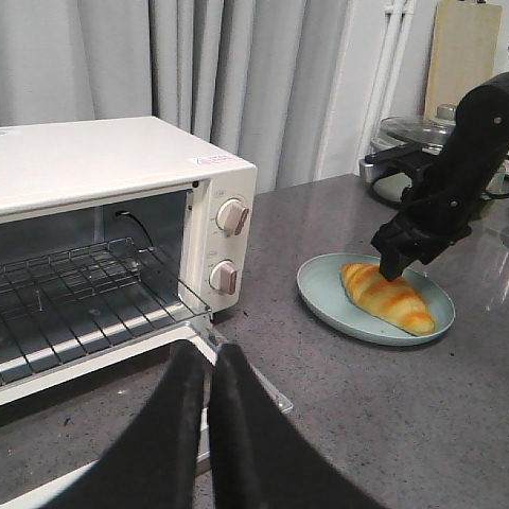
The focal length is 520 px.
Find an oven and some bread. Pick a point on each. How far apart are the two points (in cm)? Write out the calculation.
Oven: at (48, 257), depth ≈ 64.4 cm
Bread: at (392, 301), depth ≈ 65.3 cm
Gap across the image ≈ 43.0 cm
Depth gap = 65.3 − 64.4 = 0.9 cm
Total distance = √(gap across the image² + depth gap²) = √(43.0² + 0.9²) = 43.0 cm
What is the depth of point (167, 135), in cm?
58.9
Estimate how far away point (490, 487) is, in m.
0.46
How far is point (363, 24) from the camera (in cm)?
100.6
